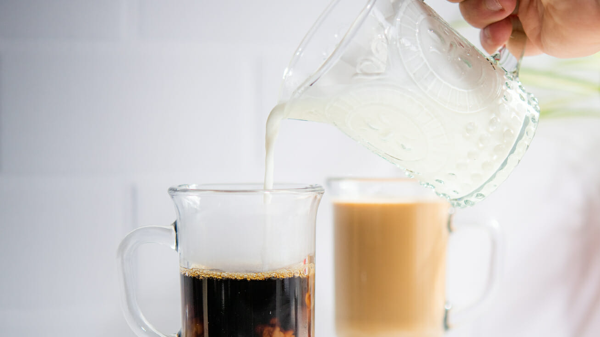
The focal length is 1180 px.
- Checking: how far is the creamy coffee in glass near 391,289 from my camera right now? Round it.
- 67 centimetres
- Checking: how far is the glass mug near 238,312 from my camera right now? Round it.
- 58 centimetres
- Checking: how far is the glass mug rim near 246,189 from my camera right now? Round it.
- 63 centimetres
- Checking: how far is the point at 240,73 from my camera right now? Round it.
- 74 centimetres
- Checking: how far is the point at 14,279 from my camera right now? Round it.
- 70 centimetres
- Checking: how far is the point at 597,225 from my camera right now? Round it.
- 84 centimetres
